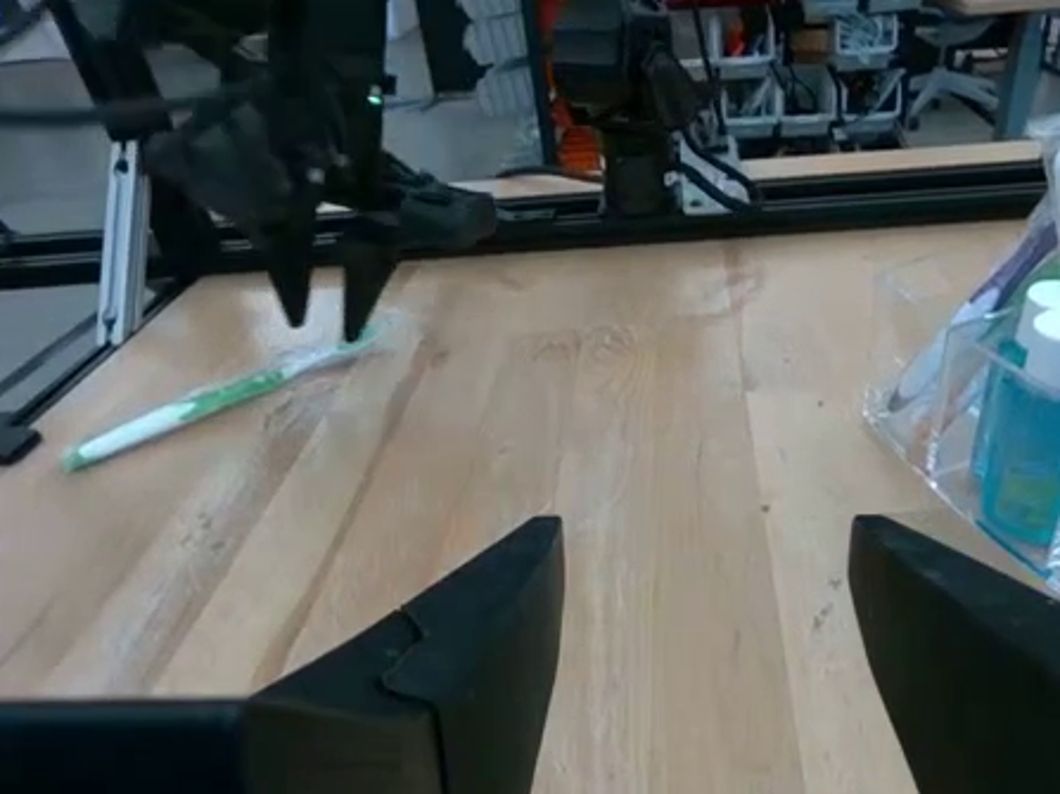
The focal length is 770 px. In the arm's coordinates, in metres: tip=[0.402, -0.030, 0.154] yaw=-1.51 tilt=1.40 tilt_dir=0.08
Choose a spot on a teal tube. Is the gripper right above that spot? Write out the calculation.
Teal tube: at (1030, 446)
Going straight down, the gripper lands: below the picture
Offset right in the picture ≈ 0.126 m
Offset up in the picture ≈ 0.151 m
Picture right, in the arm's axes = (cos(yaw), sin(yaw)) = (cos(-1.51), sin(-1.51)) = (0.061, -0.998)
Picture up, in the arm's axes = (-sin(yaw), cos(yaw)) = (0.998, 0.061)
Move = offset right * picture right + offset up * picture up = 0.126 * (0.061, -0.998) + 0.151 * (0.998, 0.061) = (0.158, -0.117) m
Goal = tip + move = (0.402, -0.030) + (0.158, -0.117) = (0.560, -0.147) m
Length of the move = sqrt(0.158^2 + (-0.117)^2) = 0.197 m
Lined up (within 0.02 m)? 0.197 >= 0.02, so no
